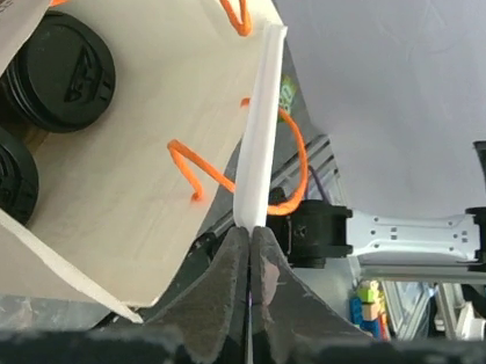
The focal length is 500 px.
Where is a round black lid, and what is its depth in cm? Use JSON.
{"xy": [62, 70], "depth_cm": 36.4}
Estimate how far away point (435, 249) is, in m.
0.66
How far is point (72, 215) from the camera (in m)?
0.32
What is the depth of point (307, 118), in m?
0.93
